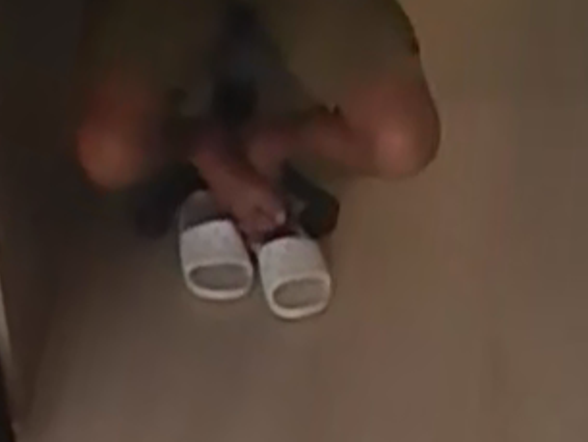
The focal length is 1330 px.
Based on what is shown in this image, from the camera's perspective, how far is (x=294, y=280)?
2074mm

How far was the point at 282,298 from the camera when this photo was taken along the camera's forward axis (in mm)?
2094

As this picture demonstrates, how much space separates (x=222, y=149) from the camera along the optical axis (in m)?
2.202

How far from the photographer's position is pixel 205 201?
2439mm

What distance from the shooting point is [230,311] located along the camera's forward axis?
219.5cm

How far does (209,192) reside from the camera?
8.050ft

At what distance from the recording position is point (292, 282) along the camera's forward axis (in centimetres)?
207.4

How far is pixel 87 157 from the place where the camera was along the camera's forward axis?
193.2 centimetres
